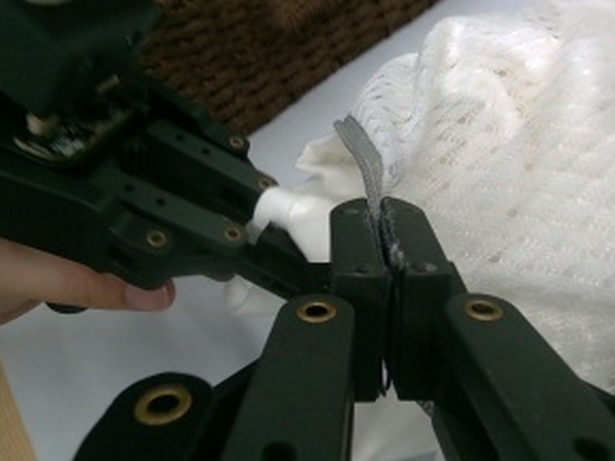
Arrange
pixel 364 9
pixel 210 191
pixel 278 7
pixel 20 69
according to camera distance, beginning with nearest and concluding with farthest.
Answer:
1. pixel 20 69
2. pixel 210 191
3. pixel 278 7
4. pixel 364 9

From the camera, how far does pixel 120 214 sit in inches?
5.38

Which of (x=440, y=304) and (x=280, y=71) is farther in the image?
(x=280, y=71)

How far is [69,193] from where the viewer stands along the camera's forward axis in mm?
130

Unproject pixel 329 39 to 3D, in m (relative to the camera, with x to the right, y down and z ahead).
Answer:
(0.017, -0.143, 0.343)

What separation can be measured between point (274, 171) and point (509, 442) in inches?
11.09

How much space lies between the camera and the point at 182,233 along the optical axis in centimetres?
14.3

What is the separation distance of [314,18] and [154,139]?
210 millimetres

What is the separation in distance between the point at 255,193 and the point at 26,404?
200 millimetres

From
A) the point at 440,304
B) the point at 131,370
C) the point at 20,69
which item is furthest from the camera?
the point at 131,370

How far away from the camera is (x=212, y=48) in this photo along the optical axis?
292 millimetres

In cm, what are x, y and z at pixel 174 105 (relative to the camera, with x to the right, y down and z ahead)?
(-4.9, -4.7, 17.7)

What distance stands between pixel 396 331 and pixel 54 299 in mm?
134

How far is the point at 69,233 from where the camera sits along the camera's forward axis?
5.37 inches

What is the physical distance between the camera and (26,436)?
10.87 inches

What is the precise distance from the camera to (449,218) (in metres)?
0.158

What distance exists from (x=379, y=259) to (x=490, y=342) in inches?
1.07

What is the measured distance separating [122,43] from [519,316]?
127mm

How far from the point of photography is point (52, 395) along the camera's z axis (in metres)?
0.266

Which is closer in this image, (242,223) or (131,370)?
(242,223)

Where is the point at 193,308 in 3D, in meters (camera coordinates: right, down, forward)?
(-0.065, 0.045, 0.274)

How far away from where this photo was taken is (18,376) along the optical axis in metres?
0.281

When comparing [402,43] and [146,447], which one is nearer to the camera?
[146,447]
